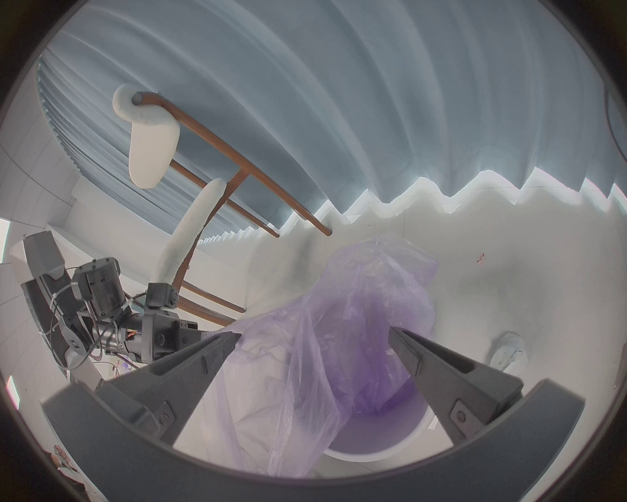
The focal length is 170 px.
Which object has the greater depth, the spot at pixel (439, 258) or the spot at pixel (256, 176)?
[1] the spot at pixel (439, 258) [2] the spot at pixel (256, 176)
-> 2
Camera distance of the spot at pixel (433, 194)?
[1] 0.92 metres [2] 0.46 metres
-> 2
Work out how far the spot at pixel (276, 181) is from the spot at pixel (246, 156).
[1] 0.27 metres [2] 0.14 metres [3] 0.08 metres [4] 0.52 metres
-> 2
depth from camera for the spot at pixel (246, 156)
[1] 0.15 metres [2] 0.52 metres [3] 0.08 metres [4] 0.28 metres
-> 2
